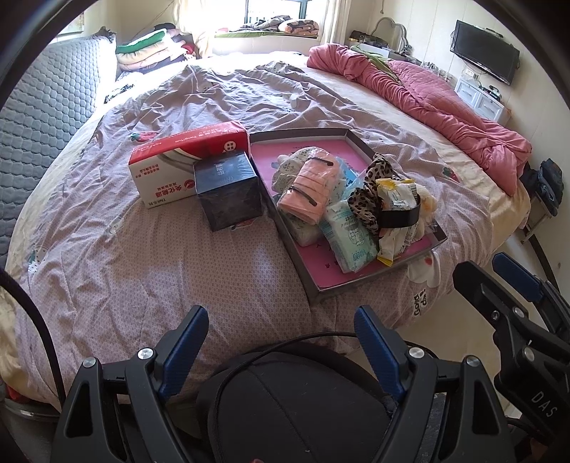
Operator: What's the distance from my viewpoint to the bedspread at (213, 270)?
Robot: ~24.5 cm
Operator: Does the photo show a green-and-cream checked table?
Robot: nope
